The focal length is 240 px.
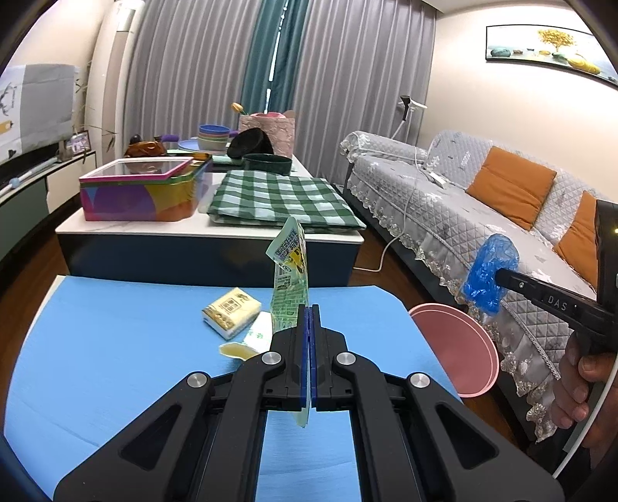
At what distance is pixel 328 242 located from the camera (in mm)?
374

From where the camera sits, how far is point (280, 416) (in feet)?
0.705

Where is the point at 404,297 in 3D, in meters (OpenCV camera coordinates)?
(0.396, 0.188, 0.926)

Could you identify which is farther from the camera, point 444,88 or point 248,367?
point 444,88

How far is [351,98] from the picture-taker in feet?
5.978

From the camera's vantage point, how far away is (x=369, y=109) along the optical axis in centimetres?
191.0

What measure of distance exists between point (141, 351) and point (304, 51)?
2.232 meters

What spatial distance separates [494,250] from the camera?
189 millimetres

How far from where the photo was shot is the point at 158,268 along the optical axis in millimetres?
332

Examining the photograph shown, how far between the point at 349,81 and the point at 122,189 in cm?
214.1

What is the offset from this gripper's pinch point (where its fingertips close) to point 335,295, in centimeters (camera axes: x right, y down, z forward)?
(4.5, 4.1, 27.5)

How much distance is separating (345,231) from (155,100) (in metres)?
2.157

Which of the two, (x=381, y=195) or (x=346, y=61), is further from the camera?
(x=346, y=61)

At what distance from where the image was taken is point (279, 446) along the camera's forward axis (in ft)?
0.601

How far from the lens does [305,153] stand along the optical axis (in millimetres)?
2043

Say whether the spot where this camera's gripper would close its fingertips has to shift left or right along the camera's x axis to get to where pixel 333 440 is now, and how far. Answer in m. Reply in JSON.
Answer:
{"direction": "right", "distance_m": 0.026}

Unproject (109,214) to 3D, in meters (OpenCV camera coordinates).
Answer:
(-0.343, -0.064, 0.298)

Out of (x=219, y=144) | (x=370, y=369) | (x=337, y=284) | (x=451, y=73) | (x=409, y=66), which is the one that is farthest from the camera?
(x=409, y=66)

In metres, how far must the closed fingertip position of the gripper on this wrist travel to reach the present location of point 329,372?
0.055

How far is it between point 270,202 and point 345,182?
1477 mm

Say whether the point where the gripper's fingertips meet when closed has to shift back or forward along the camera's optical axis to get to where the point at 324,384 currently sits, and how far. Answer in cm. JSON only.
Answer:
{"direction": "back", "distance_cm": 6.0}

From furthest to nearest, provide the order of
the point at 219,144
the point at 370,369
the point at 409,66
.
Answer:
the point at 409,66 > the point at 219,144 > the point at 370,369

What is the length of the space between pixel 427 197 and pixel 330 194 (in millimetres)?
607

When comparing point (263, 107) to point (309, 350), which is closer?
point (309, 350)

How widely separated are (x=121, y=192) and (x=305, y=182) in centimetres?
40.9

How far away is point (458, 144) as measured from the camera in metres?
1.393

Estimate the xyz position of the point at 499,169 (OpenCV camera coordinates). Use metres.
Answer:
(1.082, -0.468, 0.969)
